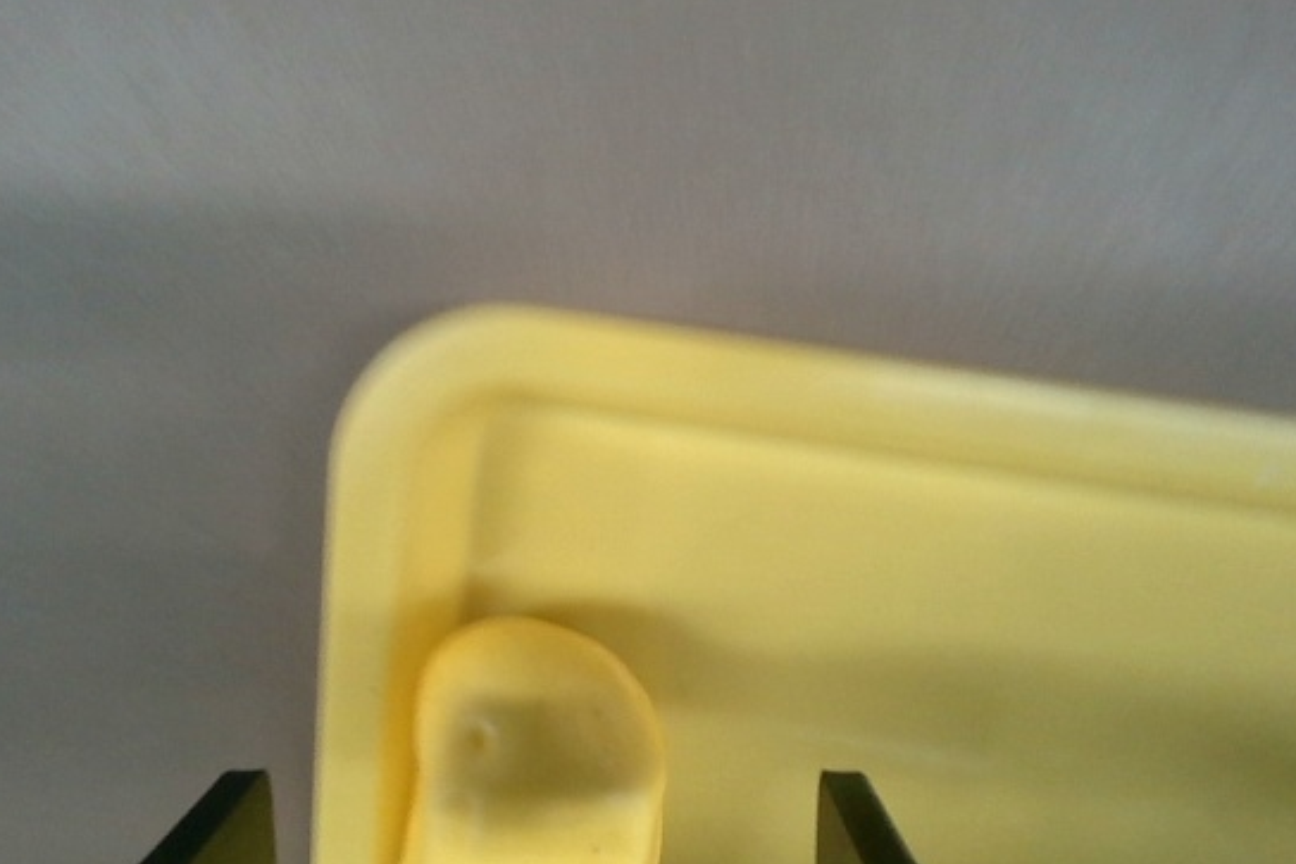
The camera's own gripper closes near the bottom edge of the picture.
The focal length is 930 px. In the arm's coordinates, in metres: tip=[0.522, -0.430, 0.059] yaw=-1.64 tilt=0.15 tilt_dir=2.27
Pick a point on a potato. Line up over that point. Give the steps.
Potato: at (532, 827)
Spot straight below the gripper: (571, 751)
Offset right in the picture ≈ -0.009 m
Offset up in the picture ≈ -0.016 m
Picture right, in the arm's axes = (cos(yaw), sin(yaw)) = (cos(-1.64), sin(-1.64)) = (-0.069, -0.998)
Picture up, in the arm's axes = (-sin(yaw), cos(yaw)) = (0.998, -0.069)
Move = offset right * picture right + offset up * picture up = -0.009 * (-0.069, -0.998) + (-0.016) * (0.998, -0.069) = (-0.015, 0.010) m
New position = tip + move = (0.522, -0.430) + (-0.015, 0.010) = (0.507, -0.420) m
Length of the move = sqrt((-0.015)^2 + 0.010^2) = 0.018 m
Already lined up (within 0.02 m)? 0.018 < 0.02, so yes
